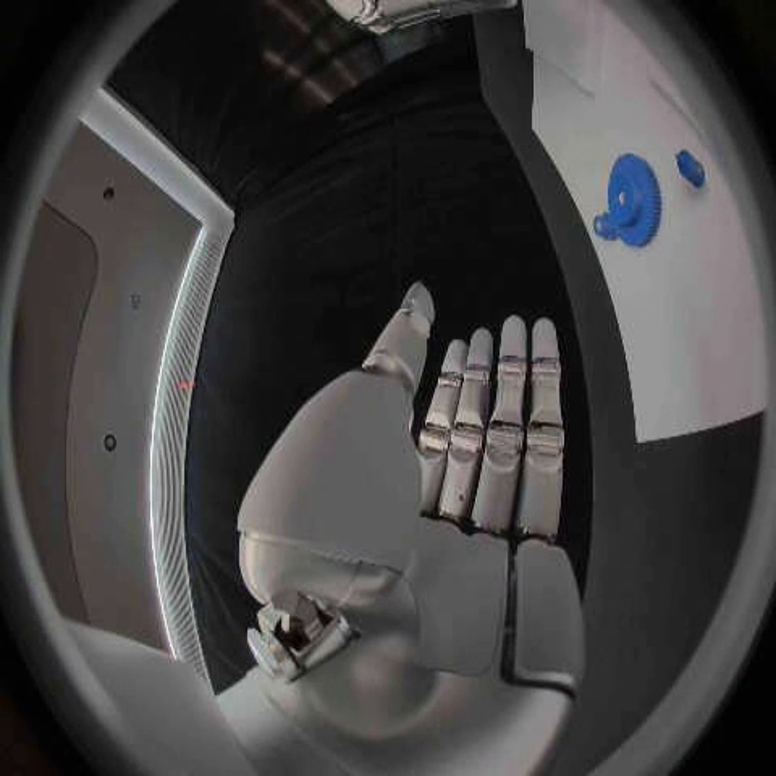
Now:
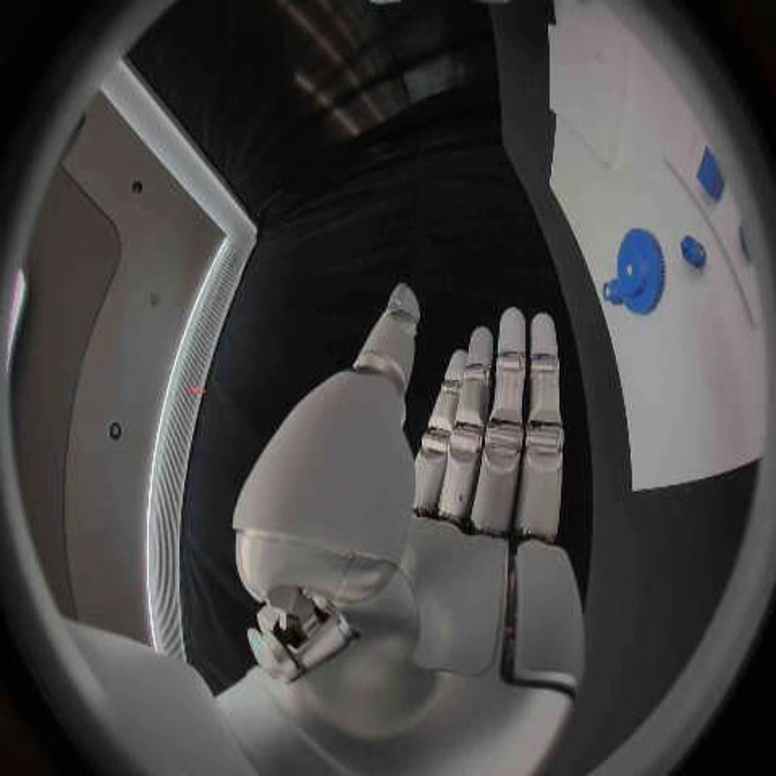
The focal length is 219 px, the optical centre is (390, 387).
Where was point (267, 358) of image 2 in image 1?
[253, 342]
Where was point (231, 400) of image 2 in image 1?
[221, 390]
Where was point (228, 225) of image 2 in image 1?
[204, 213]
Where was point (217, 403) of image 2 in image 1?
[208, 396]
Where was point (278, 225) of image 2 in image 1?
[255, 206]
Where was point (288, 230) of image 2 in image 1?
[265, 210]
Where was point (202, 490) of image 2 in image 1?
[202, 486]
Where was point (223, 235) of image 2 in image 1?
[200, 224]
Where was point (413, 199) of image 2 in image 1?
[391, 162]
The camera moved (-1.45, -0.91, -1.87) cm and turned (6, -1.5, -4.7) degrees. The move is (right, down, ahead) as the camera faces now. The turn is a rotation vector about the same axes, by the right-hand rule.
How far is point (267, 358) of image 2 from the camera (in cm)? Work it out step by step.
Match in image 1: (253, 342)
Lens distortion: too large to triangulate
Depth ≈ 93.6 cm
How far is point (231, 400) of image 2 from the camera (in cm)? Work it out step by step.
Match in image 1: (221, 390)
Lens distortion: too large to triangulate
Depth ≈ 97.6 cm
